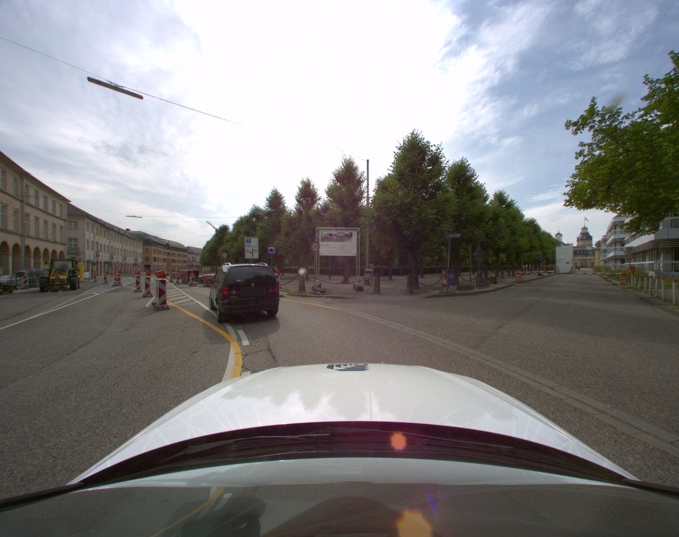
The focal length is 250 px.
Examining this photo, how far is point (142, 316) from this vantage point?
9.08 meters

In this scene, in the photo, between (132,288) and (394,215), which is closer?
(394,215)

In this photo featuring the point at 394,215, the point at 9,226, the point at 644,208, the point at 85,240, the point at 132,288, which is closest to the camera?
the point at 394,215

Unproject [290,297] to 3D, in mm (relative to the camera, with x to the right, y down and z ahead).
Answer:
(-2824, 1582, 13427)

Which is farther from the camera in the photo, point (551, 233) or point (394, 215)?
point (551, 233)

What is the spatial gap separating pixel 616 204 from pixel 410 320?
15.7 meters

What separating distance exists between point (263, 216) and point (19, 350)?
3414cm

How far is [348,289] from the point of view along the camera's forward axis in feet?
52.6

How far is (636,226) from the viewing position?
642 inches

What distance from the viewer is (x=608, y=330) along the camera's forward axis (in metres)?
5.87

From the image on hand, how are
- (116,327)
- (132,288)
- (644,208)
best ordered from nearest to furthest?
(116,327) < (644,208) < (132,288)

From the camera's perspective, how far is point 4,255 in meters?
28.7

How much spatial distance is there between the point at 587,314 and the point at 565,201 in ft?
25.4

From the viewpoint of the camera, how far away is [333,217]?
778 inches

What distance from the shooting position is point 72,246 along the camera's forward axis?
5374 centimetres

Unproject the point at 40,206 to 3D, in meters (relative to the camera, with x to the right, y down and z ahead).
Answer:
(-43.33, -8.55, 36.29)

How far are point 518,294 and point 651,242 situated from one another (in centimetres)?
2038

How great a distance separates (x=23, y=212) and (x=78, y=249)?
2804cm

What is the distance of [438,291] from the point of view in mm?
15202

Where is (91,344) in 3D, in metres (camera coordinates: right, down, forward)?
(-5.50, 1.66, 5.53)

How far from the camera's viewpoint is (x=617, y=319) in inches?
277

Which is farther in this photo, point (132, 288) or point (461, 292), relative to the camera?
point (132, 288)

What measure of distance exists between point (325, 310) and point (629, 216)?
70.3 ft
